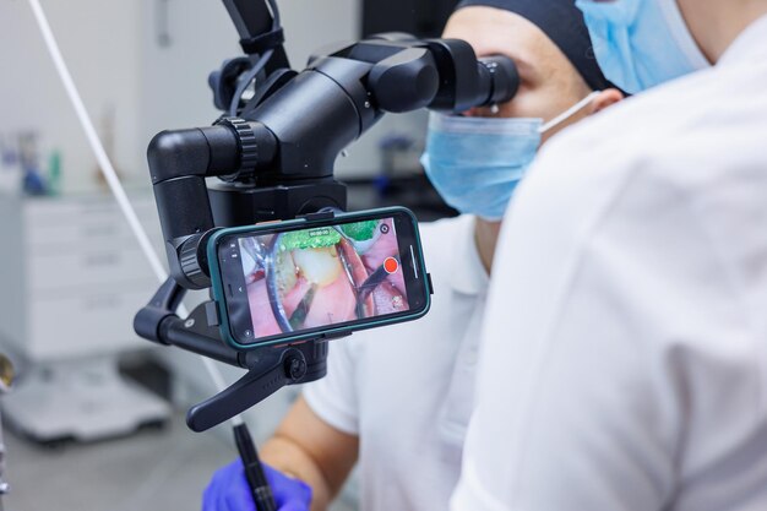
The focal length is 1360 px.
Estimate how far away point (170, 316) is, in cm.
109.7
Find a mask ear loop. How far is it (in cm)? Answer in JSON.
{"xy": [569, 113], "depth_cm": 138.5}
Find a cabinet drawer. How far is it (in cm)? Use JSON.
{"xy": [87, 230], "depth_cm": 316.9}
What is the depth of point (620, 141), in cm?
77.4
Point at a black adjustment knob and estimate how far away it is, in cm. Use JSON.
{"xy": [244, 147], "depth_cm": 100.6}
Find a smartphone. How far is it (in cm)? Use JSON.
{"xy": [317, 276], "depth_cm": 98.3}
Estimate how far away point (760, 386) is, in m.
0.77
